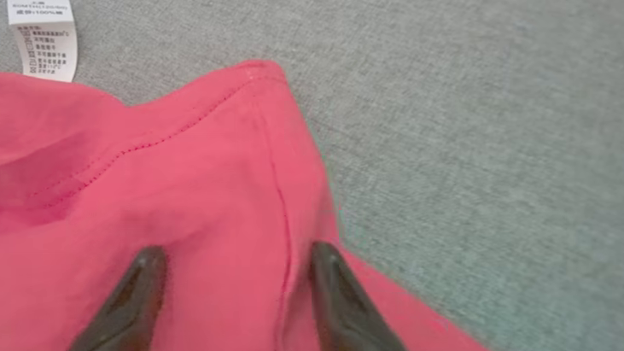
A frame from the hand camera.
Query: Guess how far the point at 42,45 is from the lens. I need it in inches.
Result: 6.4
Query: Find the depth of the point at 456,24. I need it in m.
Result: 0.158
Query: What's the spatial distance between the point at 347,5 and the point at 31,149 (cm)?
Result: 12.7
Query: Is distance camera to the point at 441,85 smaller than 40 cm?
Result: yes
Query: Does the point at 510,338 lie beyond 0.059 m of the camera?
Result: yes
